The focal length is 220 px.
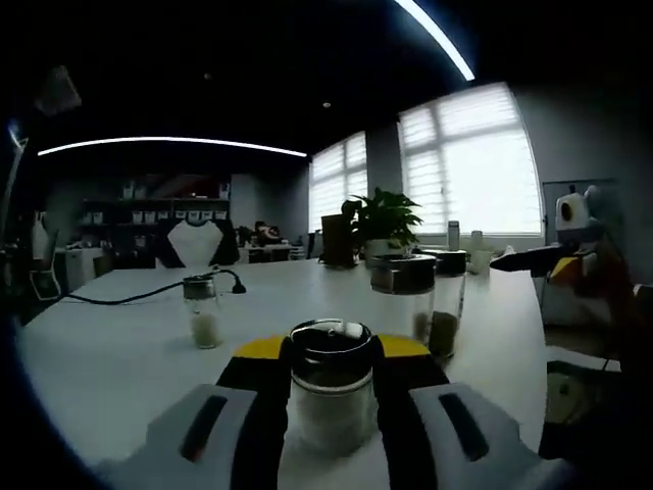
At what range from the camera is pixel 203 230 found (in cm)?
101.0

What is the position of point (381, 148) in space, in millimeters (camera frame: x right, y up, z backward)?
(702, 1406, -2937)

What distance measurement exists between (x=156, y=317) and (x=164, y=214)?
4.835 meters

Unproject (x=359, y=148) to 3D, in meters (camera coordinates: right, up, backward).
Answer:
(0.432, 1.581, -3.346)

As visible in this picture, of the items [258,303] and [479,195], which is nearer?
[258,303]

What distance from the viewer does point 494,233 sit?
179.3 centimetres

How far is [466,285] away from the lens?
53.0 centimetres

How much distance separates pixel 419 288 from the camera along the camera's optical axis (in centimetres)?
14.8

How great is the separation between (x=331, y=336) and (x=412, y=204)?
2.988 feet

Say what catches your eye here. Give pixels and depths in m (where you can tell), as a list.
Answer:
- black cable (131, 299)
- potted green plant (386, 219): 0.909 m
- small glass shaker (204, 311)
- dark metal lid (330, 383): 0.089 m
- office table (122, 348)

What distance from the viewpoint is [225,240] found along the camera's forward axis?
1.063 meters

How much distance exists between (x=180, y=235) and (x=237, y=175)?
445.7cm

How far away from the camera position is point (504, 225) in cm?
172.1

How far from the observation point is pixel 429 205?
2.464 metres

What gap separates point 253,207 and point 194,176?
1715 millimetres

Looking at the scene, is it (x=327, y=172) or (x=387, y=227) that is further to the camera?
(x=327, y=172)

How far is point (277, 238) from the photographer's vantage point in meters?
3.334

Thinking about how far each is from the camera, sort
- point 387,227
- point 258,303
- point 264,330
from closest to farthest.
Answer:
point 264,330 < point 258,303 < point 387,227
